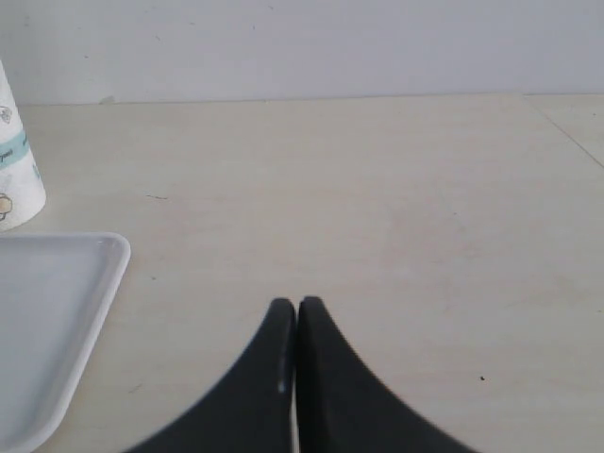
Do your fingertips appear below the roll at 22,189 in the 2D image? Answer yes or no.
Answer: Yes.
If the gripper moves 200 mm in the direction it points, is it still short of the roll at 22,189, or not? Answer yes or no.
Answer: Yes.
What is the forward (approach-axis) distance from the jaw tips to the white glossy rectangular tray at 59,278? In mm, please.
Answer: About 220 mm.
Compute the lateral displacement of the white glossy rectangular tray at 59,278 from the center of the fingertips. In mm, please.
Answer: Left 182 mm.
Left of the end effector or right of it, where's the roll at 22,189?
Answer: Left.
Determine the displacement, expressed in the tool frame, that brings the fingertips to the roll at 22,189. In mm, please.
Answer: Left 242 mm; down 58 mm; forward 295 mm.
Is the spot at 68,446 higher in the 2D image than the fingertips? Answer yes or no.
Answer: No.
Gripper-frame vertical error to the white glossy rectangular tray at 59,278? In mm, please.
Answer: Down 106 mm.
